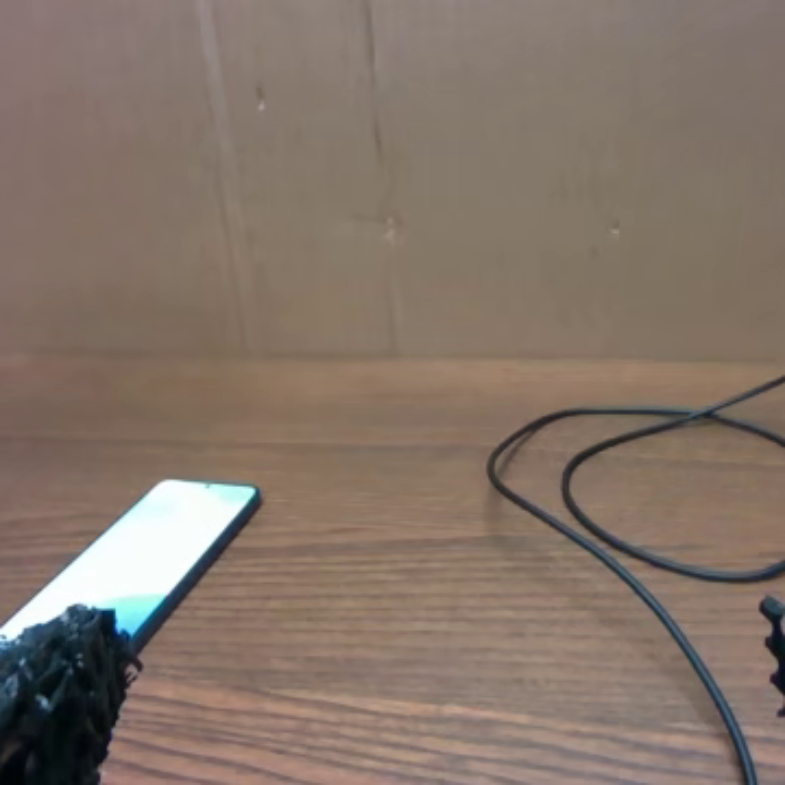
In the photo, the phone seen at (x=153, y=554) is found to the left of the gripper.
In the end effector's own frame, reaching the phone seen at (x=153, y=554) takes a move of 18.0 cm to the left, 17.5 cm down and 24.5 cm forward.
